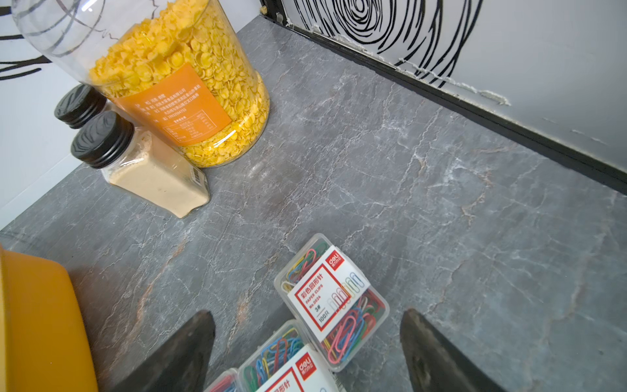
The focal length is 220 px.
Depth reading at the surface at (65, 235)?
[1] 171 mm
[2] 297 mm
-> 2
Quick sanity check: the surface at (182, 291) more than 500 mm out from the camera?
[1] No
[2] Yes
-> 1
Say the depth of the surface at (346, 48).
[1] 510 mm
[2] 737 mm
[3] 352 mm
[4] 1067 mm
-> 3
Does the surface at (399, 153) fall at a range of less than 100 mm from the camera?
[1] No
[2] Yes
-> 1
Camera distance of the surface at (271, 217)?
[1] 214 mm
[2] 461 mm
-> 1
Tell me how far into the scene the surface at (63, 253) sits, measured from the camera.
[1] 30 mm
[2] 281 mm
[3] 63 mm
[4] 133 mm
-> 2
how far away is the surface at (153, 250) from the camera in this shot
[1] 241 mm
[2] 113 mm
[3] 53 mm
[4] 25 mm
-> 1
Let me check the distance from the surface at (271, 217) to the surface at (399, 153).
[1] 133 mm
[2] 35 mm
[3] 68 mm
-> 1
